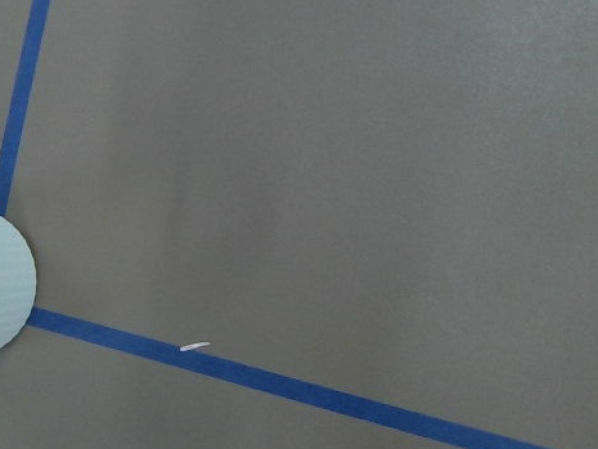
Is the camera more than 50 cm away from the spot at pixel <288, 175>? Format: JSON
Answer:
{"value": false}
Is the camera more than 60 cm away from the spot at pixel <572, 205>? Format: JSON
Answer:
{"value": false}
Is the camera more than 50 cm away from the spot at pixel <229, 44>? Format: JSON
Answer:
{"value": false}
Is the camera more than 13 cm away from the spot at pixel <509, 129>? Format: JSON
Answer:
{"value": true}
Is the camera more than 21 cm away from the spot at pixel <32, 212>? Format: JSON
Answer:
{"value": true}
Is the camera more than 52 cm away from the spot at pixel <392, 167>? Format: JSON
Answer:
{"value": false}
